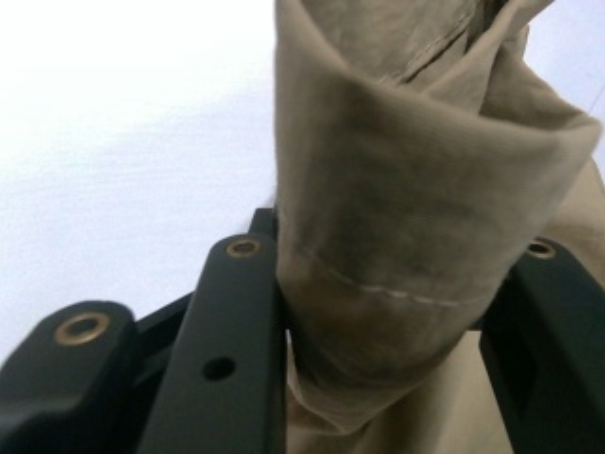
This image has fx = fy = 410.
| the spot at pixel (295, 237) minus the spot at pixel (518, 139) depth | 0.022 metres. |
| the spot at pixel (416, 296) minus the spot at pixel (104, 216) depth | -0.105 metres. |
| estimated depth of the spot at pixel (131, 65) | 0.192 metres. |
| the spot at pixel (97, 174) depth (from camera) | 0.170 metres. |
